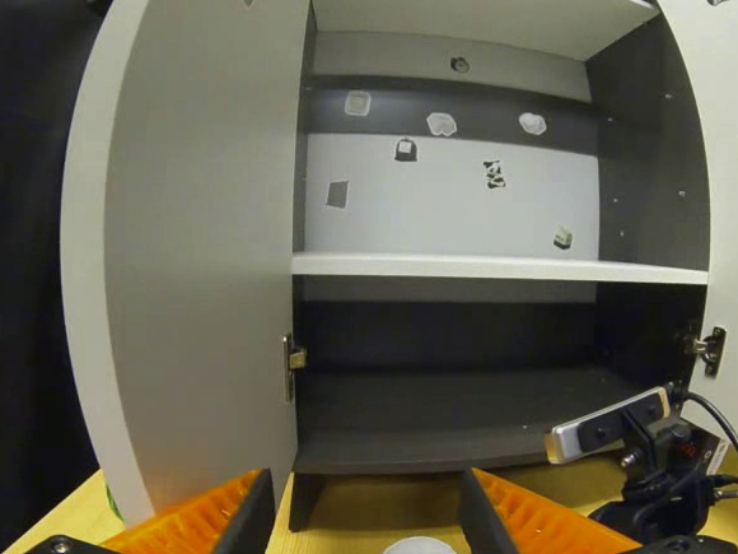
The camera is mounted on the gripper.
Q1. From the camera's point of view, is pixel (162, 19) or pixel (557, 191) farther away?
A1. Between pixel (557, 191) and pixel (162, 19), the one lying at greater depth is pixel (557, 191).

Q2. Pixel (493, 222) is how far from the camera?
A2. In camera coordinates, pixel (493, 222) has a depth of 592 millimetres.

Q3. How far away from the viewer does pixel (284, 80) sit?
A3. The photo places pixel (284, 80) at a depth of 257 millimetres.

